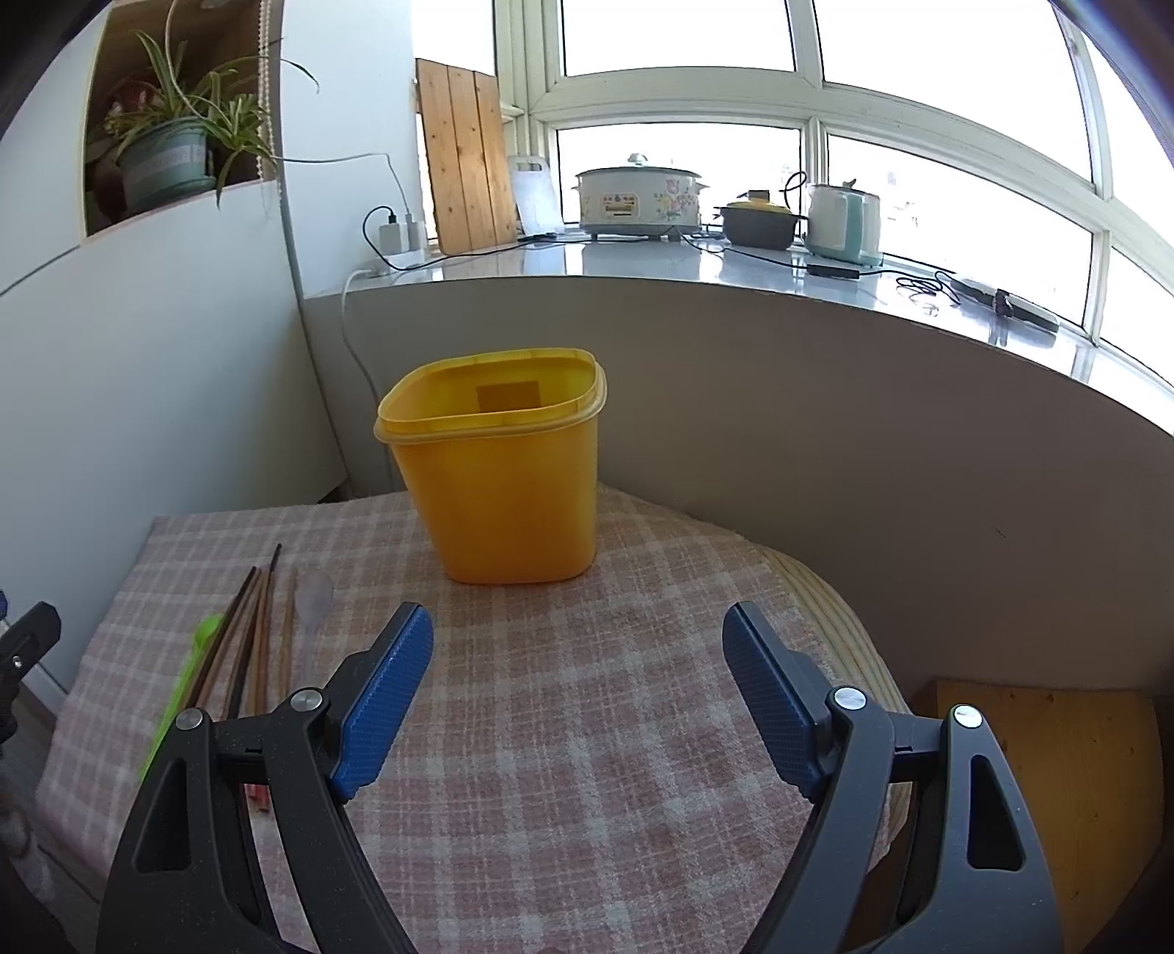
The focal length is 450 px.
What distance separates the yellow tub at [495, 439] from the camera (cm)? roughly 24.0 centimetres
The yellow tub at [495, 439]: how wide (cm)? roughly 12.0 centimetres
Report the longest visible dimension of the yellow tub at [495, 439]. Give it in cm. roughly 17.0 centimetres
